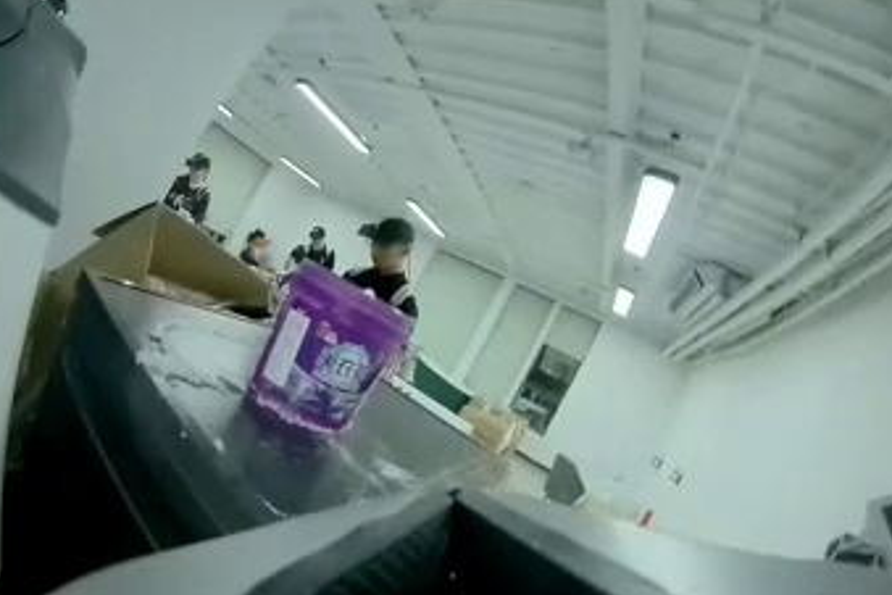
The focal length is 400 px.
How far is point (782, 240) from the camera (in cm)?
216.8
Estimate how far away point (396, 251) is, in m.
1.785
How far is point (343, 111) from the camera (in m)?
3.867
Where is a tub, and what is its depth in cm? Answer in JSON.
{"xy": [324, 356], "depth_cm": 41.6}
